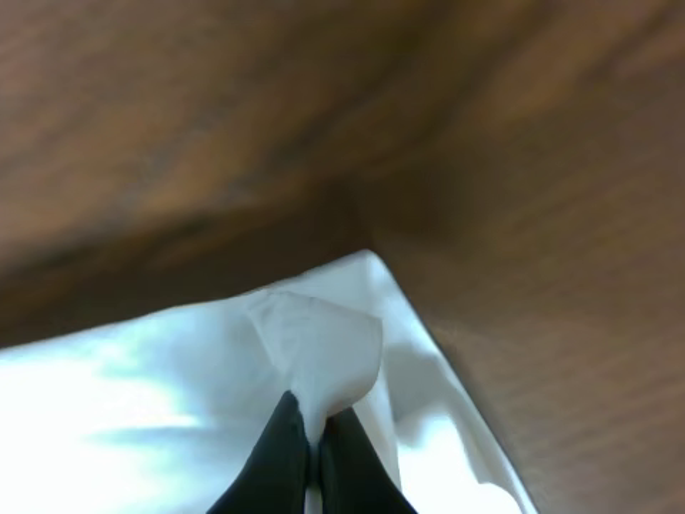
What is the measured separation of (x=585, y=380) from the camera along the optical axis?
0.144 metres

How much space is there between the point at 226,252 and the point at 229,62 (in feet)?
0.200

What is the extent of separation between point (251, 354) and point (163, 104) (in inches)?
3.41

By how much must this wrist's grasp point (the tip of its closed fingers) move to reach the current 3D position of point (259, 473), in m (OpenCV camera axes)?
(-0.005, -0.006, -0.034)

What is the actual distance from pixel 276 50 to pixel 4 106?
0.097 m

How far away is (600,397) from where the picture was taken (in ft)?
0.471

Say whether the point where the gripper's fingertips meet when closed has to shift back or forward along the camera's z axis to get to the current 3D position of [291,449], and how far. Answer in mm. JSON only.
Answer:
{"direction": "back", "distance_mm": 27}

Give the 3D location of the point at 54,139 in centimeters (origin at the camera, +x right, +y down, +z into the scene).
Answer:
(-9.9, -4.0, 15.2)

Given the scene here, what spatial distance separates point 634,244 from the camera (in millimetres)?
140

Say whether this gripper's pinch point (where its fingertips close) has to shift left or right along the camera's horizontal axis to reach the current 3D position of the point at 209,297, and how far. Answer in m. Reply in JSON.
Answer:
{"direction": "left", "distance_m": 0.038}

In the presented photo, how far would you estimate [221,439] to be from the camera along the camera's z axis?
15.0cm

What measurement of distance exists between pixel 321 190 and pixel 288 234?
0.018 meters

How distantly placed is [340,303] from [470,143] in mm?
63

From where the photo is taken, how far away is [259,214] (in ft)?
0.486

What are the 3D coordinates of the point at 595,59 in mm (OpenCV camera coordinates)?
(74, -58, 138)

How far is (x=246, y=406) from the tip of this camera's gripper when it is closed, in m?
0.061

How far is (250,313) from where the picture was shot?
14.8 centimetres

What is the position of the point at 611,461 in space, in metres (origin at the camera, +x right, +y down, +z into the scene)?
(0.081, 0.062, 0.145)

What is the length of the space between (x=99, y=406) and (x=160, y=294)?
4.3cm

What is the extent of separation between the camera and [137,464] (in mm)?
153

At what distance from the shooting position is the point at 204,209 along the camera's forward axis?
0.149 metres

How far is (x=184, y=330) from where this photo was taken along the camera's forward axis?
149 millimetres
